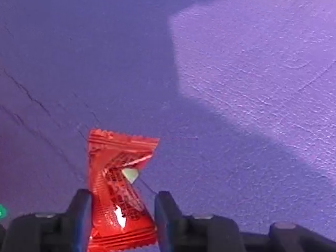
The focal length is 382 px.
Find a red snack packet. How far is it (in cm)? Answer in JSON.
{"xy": [120, 191], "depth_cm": 14.0}
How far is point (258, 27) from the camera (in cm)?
32.7
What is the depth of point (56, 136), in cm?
30.4
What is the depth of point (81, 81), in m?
0.33
